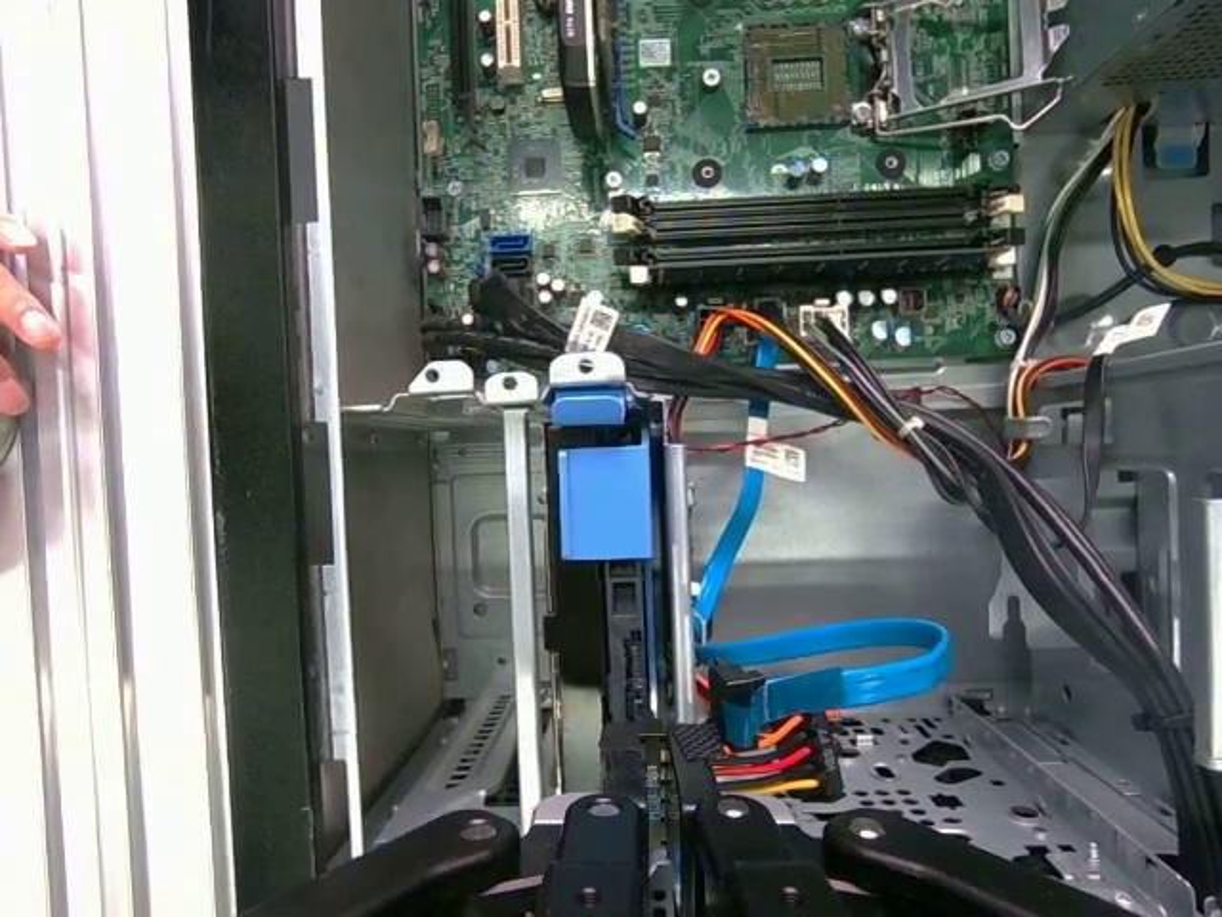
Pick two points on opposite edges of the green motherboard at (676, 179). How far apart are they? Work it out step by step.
Actual span ≈ 24.5 cm
Edge pixels: (421, 179), (1014, 179)
Span in the image = 1014 − 421 = 593 px
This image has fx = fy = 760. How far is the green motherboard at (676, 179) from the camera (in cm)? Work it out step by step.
Distance from the camera = focal length × actual span / span in the image = 760 × 24.5 / 593 = 31.4 cm
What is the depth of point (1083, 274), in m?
0.315
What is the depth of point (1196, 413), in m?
0.215
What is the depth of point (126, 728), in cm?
35.1
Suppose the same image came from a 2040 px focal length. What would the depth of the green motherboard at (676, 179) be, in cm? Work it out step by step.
Distance from the camera = focal length × actual span / span in the image = 2040 × 24.5 / 593 = 84.3 cm
